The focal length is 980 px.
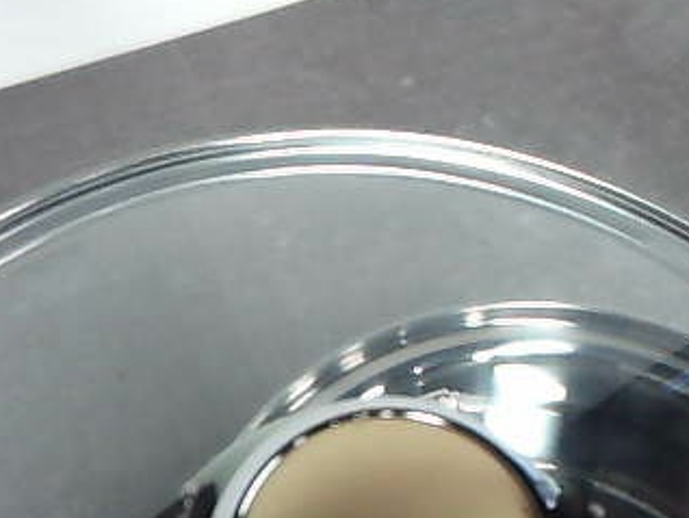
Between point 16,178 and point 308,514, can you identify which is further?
point 16,178

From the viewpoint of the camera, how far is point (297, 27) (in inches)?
30.78

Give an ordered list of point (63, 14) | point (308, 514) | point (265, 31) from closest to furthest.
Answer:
point (308, 514) → point (63, 14) → point (265, 31)

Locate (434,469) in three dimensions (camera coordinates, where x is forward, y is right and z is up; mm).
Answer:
(111, 10, -24)

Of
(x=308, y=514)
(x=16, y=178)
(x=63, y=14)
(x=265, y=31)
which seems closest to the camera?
(x=308, y=514)

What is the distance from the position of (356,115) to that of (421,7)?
143 mm

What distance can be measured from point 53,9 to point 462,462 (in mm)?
672

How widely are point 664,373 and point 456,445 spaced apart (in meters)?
0.076

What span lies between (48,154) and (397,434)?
2.037 ft

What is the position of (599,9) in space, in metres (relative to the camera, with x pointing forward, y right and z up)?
(0.770, 0.198, 0.193)

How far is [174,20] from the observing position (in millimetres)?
761

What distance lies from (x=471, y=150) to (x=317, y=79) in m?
0.552

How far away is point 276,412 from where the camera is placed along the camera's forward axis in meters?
0.176

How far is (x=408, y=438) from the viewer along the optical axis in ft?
0.372

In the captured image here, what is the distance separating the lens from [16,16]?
0.708 m

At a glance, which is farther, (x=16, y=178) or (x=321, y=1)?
(x=321, y=1)

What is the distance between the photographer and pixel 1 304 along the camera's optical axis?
18.8 centimetres

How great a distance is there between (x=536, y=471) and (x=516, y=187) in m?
0.089

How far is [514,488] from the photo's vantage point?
0.111 m

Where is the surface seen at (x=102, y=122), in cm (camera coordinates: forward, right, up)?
(71.3, -17.0, 9.6)

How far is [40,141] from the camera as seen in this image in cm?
70.2

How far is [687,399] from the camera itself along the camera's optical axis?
17.2 cm

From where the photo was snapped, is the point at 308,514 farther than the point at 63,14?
No
